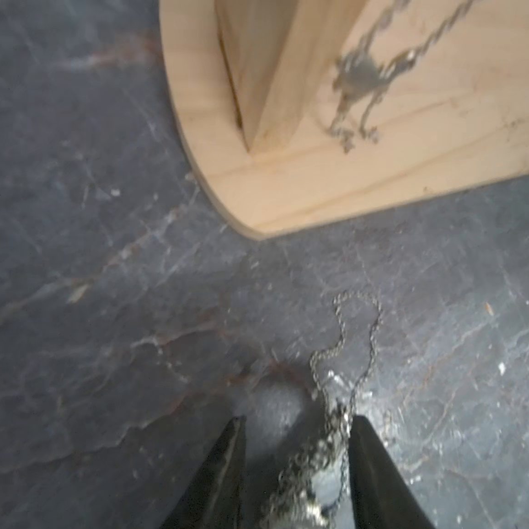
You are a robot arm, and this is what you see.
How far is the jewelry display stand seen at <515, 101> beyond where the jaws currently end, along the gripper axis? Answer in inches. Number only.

3.4

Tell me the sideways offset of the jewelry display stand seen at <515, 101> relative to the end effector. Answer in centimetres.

right: 9.6

